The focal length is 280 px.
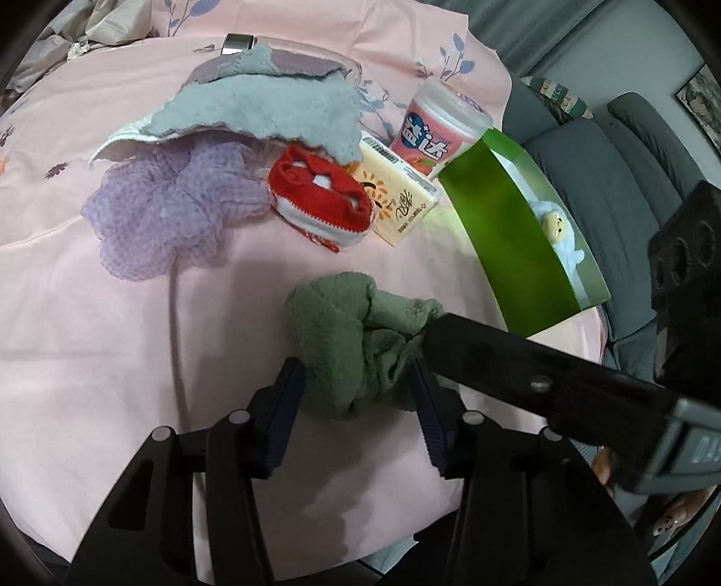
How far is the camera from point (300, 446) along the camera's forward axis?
11.3 cm

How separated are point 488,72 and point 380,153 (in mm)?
659

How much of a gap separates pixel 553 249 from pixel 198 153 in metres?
0.245

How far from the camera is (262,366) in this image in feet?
0.404

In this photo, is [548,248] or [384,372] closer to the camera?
[384,372]

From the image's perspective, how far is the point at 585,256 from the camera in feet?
0.932

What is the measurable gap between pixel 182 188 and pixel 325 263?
0.309 feet

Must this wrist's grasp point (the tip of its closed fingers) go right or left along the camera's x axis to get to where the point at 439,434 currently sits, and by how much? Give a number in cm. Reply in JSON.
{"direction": "right", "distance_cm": 2.3}

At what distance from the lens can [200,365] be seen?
10.9cm

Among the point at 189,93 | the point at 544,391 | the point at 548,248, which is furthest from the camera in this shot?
the point at 548,248

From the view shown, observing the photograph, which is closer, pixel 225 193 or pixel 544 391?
pixel 544 391

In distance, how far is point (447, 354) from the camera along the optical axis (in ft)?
0.243

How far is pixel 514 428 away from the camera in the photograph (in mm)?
175

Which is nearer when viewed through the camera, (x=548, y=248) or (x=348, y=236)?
(x=348, y=236)

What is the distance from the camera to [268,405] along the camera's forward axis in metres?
0.080

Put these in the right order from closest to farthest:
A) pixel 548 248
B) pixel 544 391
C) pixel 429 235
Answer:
pixel 544 391 < pixel 548 248 < pixel 429 235

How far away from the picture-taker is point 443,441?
0.068 m

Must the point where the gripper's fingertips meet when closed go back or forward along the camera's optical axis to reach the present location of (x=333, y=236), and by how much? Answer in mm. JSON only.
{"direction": "forward", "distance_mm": 27}

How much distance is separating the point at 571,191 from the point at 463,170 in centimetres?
63.7

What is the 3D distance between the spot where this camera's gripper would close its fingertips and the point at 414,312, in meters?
0.042

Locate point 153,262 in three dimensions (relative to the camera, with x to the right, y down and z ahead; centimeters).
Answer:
(-9.9, -1.5, 10.4)

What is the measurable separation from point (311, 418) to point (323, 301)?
57 millimetres

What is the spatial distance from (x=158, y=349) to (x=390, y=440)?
0.414 ft

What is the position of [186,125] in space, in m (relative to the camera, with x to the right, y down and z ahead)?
(-0.083, -0.081, 0.093)

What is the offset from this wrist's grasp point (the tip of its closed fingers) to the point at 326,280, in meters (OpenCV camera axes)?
(-0.017, -0.042, 0.004)

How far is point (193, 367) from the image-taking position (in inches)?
4.22

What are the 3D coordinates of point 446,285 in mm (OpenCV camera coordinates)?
(66, -8, 207)
